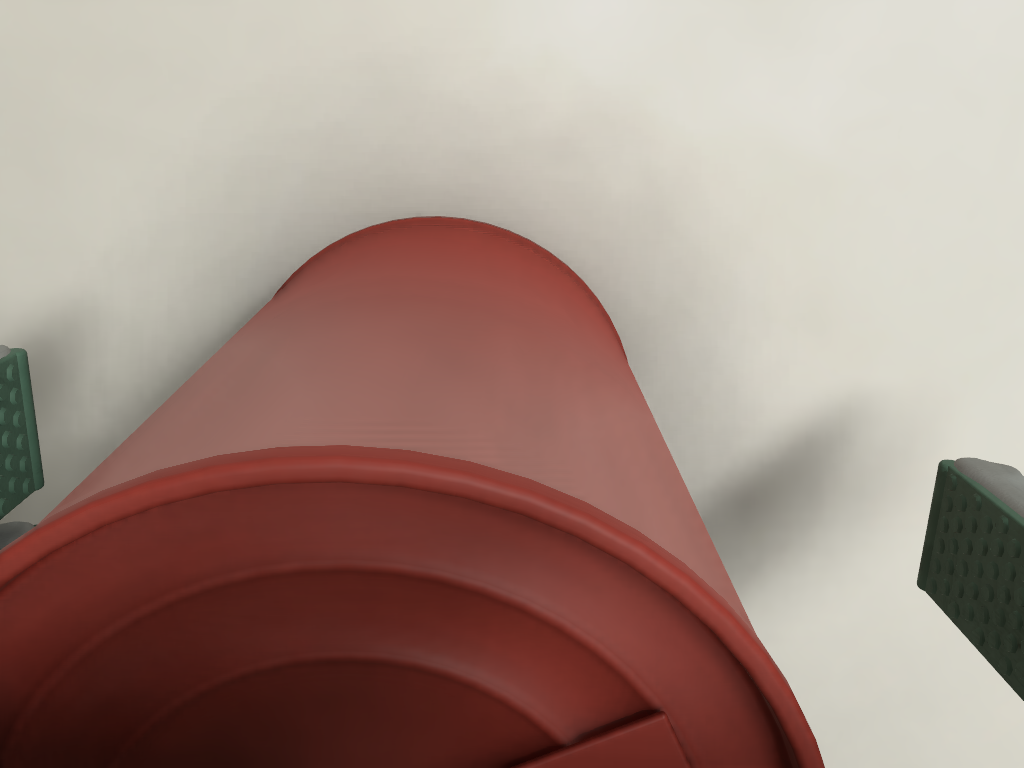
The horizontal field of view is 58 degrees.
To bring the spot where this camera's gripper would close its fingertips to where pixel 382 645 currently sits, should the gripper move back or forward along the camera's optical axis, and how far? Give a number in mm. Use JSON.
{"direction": "back", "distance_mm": 92}

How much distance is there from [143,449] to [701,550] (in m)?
0.055

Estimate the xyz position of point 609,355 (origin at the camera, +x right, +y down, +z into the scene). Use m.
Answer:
(0.016, -0.005, 0.152)

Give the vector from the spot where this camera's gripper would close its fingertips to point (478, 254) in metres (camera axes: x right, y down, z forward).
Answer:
(-0.003, -0.048, -0.003)

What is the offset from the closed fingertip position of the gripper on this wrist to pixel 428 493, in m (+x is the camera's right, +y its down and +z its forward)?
(-0.003, -0.015, -0.096)

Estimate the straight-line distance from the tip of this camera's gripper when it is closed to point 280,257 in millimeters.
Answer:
79

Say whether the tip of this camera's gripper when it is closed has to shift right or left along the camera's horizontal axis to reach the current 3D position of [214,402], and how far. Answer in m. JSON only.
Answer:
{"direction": "left", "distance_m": 0.027}

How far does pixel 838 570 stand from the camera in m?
0.235

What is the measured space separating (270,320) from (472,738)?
0.072 metres

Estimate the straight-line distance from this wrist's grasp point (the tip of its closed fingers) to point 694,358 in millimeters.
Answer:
70

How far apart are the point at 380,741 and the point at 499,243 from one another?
121mm

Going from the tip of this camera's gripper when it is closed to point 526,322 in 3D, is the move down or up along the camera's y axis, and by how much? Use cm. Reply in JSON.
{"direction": "up", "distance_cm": 3.3}

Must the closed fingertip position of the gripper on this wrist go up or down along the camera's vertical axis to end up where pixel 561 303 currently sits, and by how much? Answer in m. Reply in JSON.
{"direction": "up", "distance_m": 0.038}

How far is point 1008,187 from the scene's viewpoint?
0.206m

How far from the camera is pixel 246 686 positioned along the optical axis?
0.273 feet

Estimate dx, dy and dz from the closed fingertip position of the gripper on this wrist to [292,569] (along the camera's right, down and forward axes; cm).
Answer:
(-1.5, -0.9, -9.5)

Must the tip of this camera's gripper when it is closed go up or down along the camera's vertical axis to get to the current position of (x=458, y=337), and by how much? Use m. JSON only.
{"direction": "up", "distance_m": 0.030}

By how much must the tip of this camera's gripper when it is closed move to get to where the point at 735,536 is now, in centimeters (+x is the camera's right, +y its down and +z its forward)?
(5.9, 1.4, 5.7)

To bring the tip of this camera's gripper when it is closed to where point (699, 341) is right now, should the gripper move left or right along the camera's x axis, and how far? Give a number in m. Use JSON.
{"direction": "right", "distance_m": 0.047}

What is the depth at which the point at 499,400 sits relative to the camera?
0.313 feet
